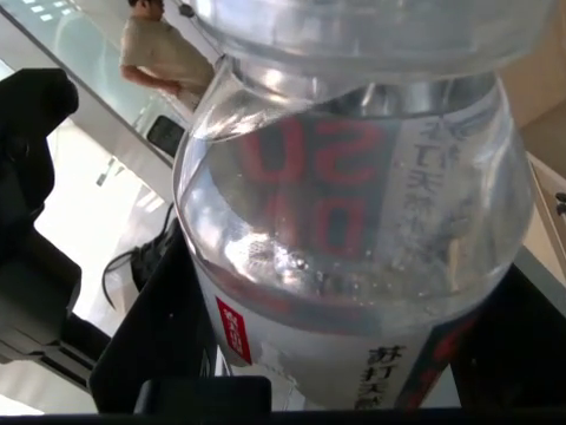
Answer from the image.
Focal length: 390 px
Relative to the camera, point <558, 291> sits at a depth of 112.6 cm.
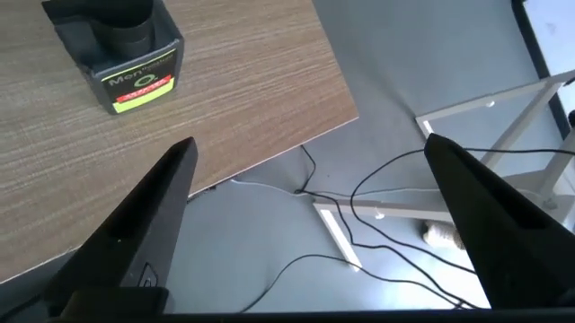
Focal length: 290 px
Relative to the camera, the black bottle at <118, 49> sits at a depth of 16.0 cm.
